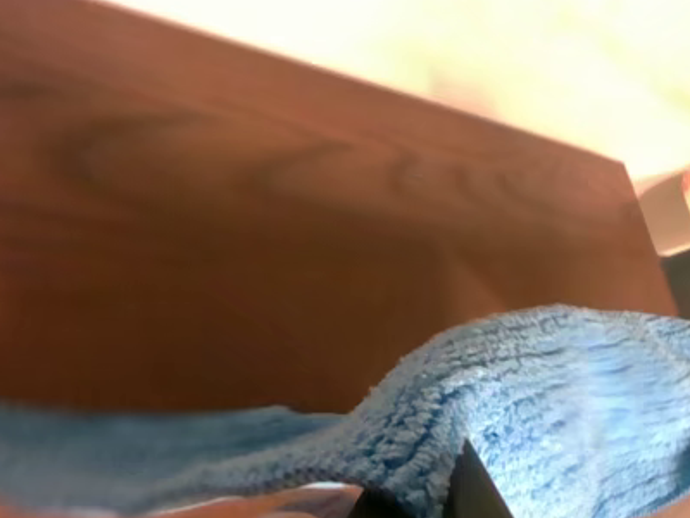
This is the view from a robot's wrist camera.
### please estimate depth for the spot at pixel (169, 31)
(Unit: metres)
roughly 0.373 metres

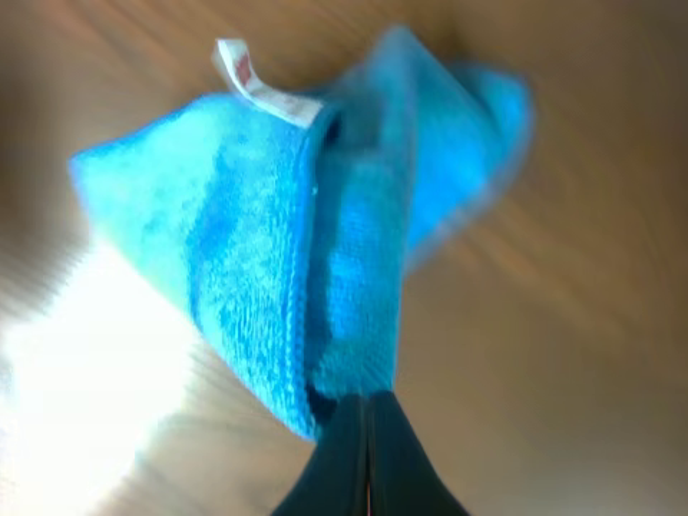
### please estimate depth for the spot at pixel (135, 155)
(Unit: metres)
roughly 0.288 metres

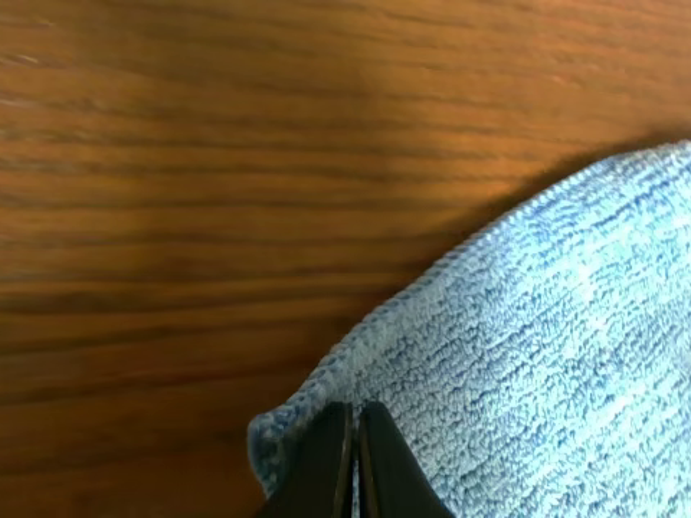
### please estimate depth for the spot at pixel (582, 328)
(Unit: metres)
roughly 0.130 metres

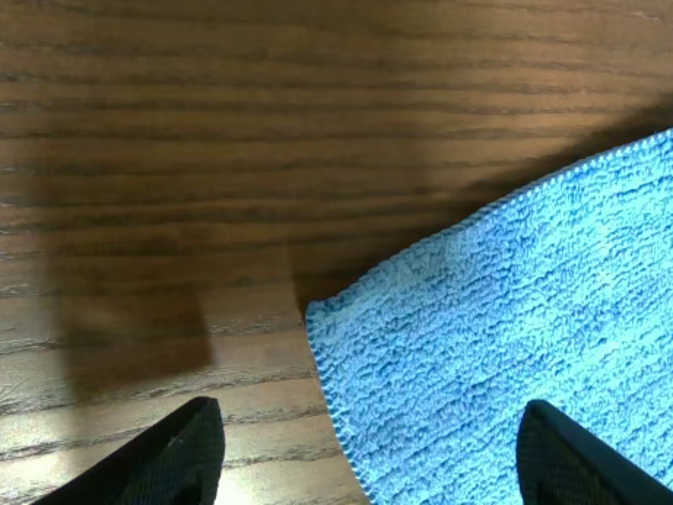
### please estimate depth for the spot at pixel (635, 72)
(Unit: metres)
roughly 0.141 metres

